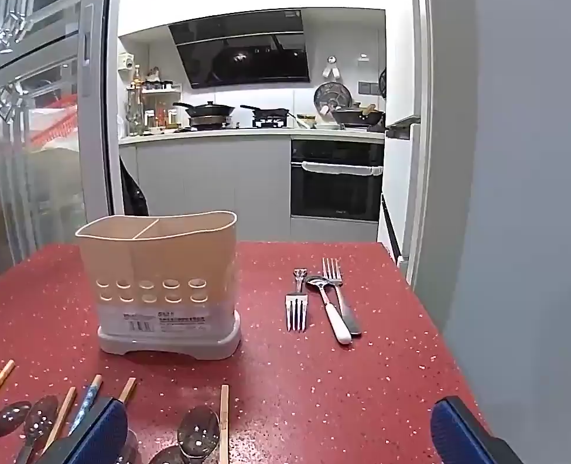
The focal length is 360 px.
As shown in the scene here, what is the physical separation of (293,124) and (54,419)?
2.275 meters

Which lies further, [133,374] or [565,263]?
[565,263]

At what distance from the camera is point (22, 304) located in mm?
450

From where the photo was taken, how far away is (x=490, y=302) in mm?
548

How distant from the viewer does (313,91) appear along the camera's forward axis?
2428 mm

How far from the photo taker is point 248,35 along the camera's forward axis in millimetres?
2220

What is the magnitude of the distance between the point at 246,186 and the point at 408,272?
66.03 inches

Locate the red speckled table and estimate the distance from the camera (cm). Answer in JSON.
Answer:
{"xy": [345, 425], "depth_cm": 25.6}

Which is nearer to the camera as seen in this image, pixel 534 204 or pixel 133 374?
pixel 133 374

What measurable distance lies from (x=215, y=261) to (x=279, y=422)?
0.151 metres

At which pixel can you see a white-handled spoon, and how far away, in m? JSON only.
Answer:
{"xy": [331, 310], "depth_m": 0.426}

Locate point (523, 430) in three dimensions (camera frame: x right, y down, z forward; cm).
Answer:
(54.4, 41.4, 58.6)

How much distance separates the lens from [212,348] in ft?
1.107

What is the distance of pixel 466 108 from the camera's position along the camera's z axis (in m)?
0.483

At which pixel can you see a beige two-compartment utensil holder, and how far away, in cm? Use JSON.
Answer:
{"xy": [161, 279], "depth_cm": 31.6}

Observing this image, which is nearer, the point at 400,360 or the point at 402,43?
the point at 400,360

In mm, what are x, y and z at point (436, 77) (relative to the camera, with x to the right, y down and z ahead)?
(224, -243, 480)

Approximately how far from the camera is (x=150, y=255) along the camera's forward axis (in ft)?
1.006

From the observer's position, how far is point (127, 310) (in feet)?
1.071

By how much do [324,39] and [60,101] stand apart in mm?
2051
